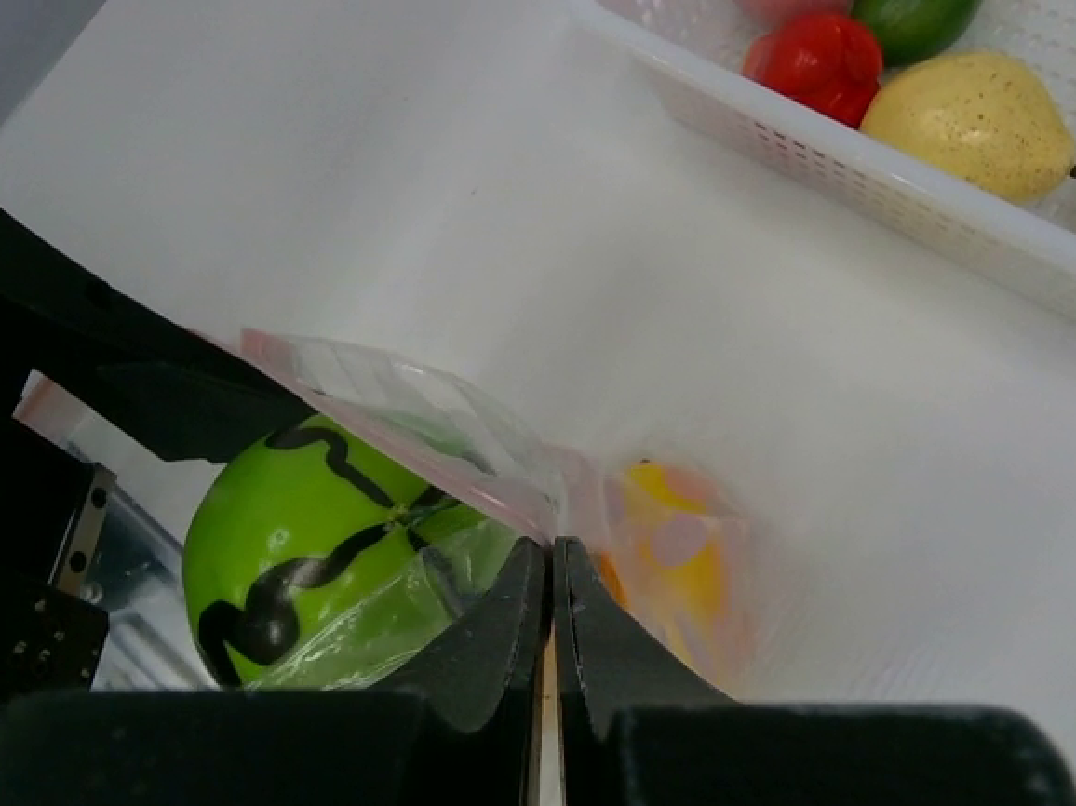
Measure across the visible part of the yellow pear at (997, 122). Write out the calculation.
Real size ≈ 8.3 cm
Edges: (898, 76), (1075, 159)
Size in the image = √((1075 - 898)² + (159 - 76)²) = 195 px
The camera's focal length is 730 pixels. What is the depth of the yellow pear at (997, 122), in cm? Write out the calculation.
Distance from the camera = focal length × real size / size in the image = 730 × 8.3 / 195 = 31.1 cm
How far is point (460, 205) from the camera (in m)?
0.437
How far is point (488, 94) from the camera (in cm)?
45.0
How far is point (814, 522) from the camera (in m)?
0.359
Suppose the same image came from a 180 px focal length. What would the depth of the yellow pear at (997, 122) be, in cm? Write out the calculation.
Distance from the camera = focal length × real size / size in the image = 180 × 8.3 / 195 = 7.7 cm
